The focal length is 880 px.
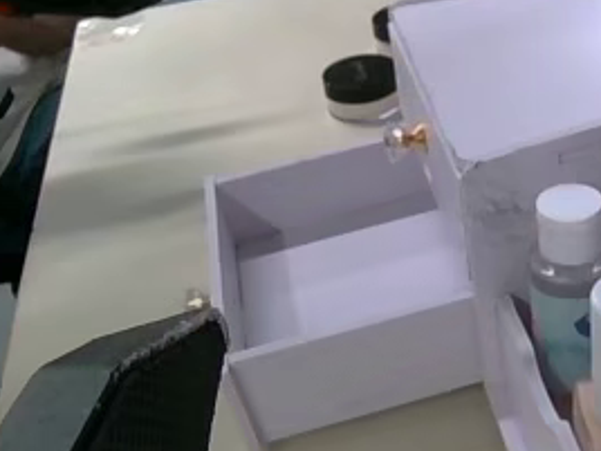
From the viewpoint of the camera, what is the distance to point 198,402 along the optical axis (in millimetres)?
93

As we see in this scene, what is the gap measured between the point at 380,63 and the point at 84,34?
333 mm

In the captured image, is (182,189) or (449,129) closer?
(449,129)

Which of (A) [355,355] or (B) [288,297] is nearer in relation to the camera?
(A) [355,355]

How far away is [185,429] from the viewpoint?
3.51 inches

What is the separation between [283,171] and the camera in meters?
0.457

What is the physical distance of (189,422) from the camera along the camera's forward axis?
0.091 metres

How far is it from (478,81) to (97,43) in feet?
1.712

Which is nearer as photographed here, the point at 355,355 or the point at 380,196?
the point at 355,355

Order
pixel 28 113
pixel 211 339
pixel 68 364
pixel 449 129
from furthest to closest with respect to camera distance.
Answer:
pixel 28 113
pixel 449 129
pixel 211 339
pixel 68 364

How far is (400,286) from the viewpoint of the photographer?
1.395 feet

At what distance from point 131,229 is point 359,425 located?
0.219 m

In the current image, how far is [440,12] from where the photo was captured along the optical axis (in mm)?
421

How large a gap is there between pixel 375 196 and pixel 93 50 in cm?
41.2

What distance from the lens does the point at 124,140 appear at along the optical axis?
2.093 ft

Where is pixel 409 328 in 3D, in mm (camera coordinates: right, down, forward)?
(43, 41, 347)

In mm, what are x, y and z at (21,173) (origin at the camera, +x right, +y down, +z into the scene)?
(-328, -61, 1127)

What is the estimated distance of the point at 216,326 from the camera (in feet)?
0.339

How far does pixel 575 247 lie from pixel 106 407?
231 mm

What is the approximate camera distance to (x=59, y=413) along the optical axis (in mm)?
73

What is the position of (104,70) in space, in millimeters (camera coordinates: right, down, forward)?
(-155, -125, 754)

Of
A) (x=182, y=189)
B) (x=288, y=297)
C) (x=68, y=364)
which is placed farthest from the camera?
(x=182, y=189)

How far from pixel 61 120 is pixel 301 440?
1.292 ft
